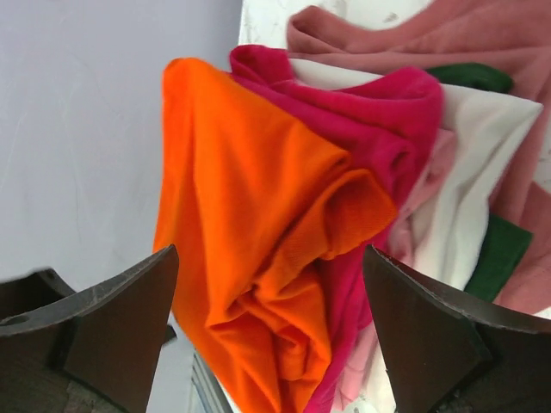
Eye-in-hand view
What's the range from the camera to the spot at pixel (263, 152), in cm?
17.9
Depth to the spot at pixel (189, 259), please. In cm, please.
26.3
Which would the camera see as farther away: the spot at pixel (163, 321) or the spot at pixel (516, 81)?
spot at pixel (516, 81)
Which one is farther, camera-wise: the spot at pixel (498, 245) or the spot at pixel (323, 49)?
spot at pixel (323, 49)
How much is the distance from the spot at pixel (163, 321) to the spot at pixel (263, 152), in cm?
9.6
Straight-line distance, the spot at pixel (189, 259) to the spot at pixel (516, 81), in cm?
23.2
How far does the camera sit from the spot at pixel (182, 209), in cm?
26.7
What's the distance between the spot at pixel (498, 245) and the spot at pixel (182, 209), in cm?
21.0
